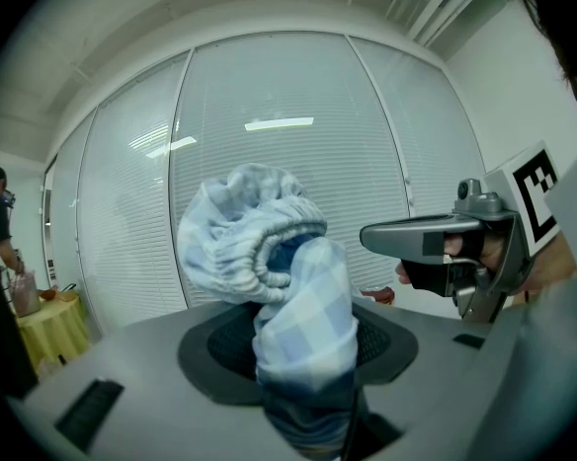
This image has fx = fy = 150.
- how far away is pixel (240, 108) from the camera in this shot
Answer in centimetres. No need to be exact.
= 54
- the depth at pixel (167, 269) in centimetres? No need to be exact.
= 56
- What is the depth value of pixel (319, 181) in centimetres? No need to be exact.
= 56
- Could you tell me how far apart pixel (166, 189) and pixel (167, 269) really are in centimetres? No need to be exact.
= 36
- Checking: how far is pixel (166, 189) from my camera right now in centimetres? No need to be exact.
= 54
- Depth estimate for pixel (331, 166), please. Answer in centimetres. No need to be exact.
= 56
